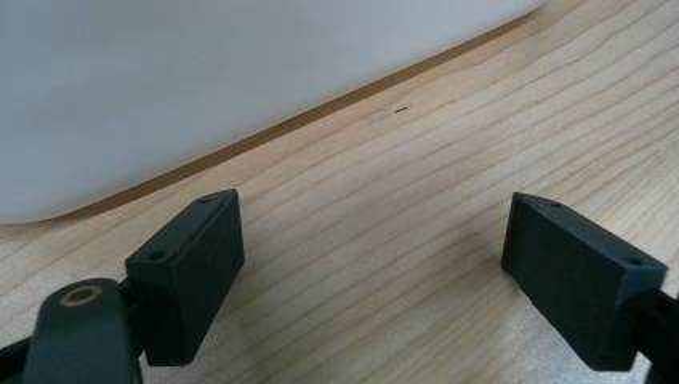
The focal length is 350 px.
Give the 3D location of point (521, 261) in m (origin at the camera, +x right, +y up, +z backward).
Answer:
(0.044, -0.017, -0.084)

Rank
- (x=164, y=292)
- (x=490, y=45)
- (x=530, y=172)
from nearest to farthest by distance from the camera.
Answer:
(x=164, y=292), (x=530, y=172), (x=490, y=45)

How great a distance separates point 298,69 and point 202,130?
0.107 ft

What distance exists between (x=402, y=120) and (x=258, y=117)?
0.052m

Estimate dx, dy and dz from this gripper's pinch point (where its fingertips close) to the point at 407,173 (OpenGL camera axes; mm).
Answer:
(13, 14, -3)

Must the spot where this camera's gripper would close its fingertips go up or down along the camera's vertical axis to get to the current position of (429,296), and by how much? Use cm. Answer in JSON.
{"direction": "down", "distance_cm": 2.2}

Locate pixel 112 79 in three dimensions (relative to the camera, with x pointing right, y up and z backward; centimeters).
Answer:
(-4.9, 2.4, -7.4)

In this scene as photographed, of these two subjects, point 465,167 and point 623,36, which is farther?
point 623,36

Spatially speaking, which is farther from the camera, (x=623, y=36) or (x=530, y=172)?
(x=623, y=36)

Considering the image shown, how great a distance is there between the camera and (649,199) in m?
0.113

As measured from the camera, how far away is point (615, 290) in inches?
2.19

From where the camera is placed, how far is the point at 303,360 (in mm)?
90

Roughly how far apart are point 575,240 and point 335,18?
0.252 ft

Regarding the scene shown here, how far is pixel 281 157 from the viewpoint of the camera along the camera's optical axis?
0.392 feet

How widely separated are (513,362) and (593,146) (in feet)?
0.270

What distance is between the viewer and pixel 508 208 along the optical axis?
11.1cm

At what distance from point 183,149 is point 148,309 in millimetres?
53

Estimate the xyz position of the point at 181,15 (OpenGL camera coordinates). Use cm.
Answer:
(-3.2, 3.6, -7.1)

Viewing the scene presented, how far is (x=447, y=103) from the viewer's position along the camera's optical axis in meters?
0.132

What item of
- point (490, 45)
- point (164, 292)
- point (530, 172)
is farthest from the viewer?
point (490, 45)

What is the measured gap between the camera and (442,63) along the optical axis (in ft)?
0.466

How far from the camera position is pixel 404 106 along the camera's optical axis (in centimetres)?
13.1

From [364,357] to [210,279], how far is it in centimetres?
4.5

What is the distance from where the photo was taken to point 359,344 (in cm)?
9.2

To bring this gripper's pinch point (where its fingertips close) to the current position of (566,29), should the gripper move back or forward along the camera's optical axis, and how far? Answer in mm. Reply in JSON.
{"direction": "forward", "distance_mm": 39}

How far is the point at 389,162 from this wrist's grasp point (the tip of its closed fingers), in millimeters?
20

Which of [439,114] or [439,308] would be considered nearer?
[439,308]
